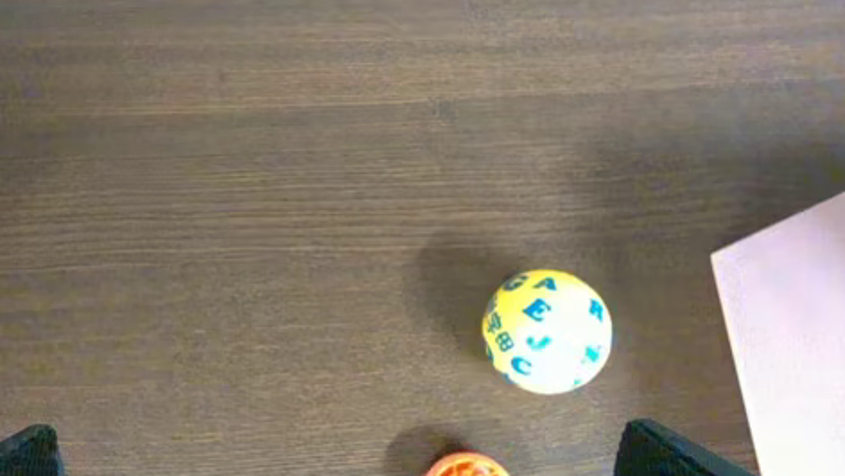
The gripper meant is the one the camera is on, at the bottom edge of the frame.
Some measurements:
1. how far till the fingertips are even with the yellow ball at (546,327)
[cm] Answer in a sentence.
Only counting the approach direction, the yellow ball at (546,327) is forward of the fingertip plane by 17.3 centimeters.
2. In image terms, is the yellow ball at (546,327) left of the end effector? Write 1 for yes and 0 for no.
0
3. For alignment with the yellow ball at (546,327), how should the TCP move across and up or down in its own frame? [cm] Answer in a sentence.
The alignment correction needed for the yellow ball at (546,327) in gripper coordinates is 9.8 centimeters right and 9.1 centimeters down.
